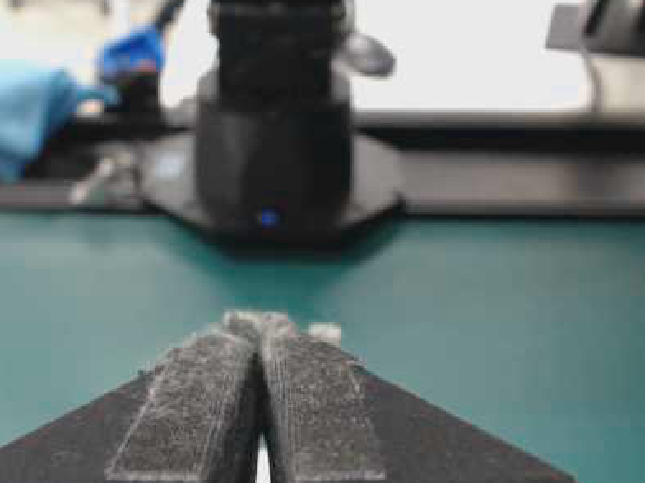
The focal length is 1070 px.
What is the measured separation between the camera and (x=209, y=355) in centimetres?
12.8

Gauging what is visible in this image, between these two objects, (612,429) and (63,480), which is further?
(612,429)

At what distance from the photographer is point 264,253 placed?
31.25 inches

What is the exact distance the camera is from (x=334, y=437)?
0.10 metres

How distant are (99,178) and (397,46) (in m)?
0.43

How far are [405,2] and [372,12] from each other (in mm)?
62

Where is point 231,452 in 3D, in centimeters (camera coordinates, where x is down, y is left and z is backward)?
(2.2, 0.9, -10.8)

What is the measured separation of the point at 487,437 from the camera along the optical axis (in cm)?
9.9

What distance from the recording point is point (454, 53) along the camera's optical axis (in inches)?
45.14

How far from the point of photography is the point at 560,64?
3.696 feet

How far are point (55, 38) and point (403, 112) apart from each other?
103.74 inches

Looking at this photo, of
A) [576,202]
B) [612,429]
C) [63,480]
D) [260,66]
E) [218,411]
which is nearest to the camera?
[63,480]

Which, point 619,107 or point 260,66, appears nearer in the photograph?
point 260,66

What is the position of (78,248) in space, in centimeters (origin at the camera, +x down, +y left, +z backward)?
(0.5, 18.0, -78.2)

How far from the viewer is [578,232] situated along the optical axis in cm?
85.8

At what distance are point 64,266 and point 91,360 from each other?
4.83 inches

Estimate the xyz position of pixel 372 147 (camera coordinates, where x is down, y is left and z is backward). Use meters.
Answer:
(-0.080, -0.043, -0.921)

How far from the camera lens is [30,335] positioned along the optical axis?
0.68 metres

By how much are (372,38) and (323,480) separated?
108.6cm

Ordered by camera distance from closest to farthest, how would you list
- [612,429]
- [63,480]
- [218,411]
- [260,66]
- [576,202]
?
[63,480] → [218,411] → [612,429] → [260,66] → [576,202]

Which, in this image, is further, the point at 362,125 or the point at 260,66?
the point at 362,125

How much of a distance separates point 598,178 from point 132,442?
0.87m

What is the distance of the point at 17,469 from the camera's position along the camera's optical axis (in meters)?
0.09
